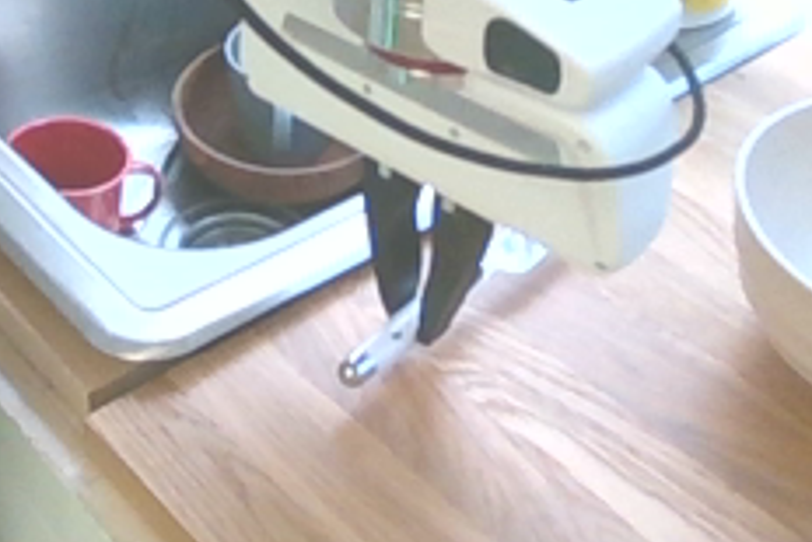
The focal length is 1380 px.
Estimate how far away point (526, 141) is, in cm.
51.7
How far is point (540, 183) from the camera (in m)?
0.521
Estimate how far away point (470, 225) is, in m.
0.584
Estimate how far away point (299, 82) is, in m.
0.606
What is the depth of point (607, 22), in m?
0.473
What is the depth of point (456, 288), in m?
0.617
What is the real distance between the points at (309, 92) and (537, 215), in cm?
12.1
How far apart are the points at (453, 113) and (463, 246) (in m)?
0.077
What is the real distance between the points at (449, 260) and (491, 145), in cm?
8.0
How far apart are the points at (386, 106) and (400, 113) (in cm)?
0.8
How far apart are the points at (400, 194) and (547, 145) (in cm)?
9.9
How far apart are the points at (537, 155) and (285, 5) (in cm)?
13.4
